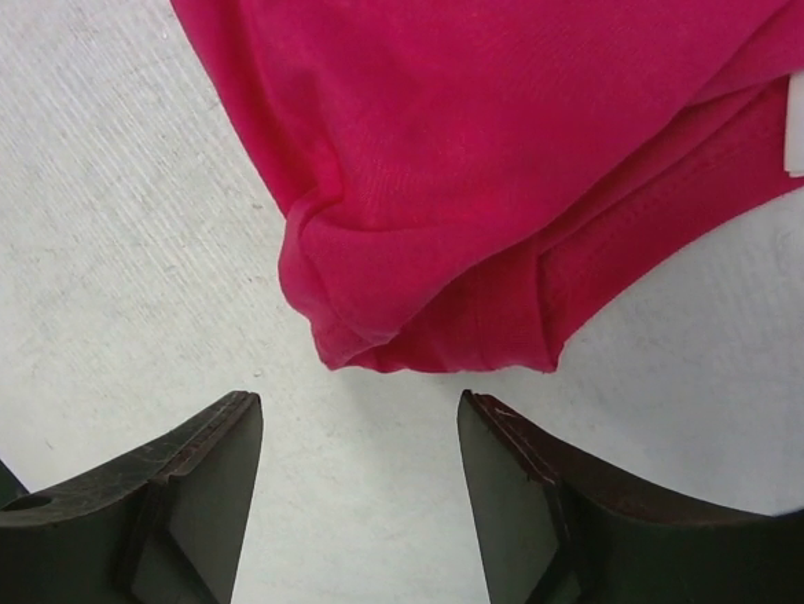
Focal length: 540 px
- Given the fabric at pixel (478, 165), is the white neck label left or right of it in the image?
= right
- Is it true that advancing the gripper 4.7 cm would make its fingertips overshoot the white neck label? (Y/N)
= Y.
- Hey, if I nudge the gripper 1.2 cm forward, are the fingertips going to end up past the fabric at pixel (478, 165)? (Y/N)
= N.
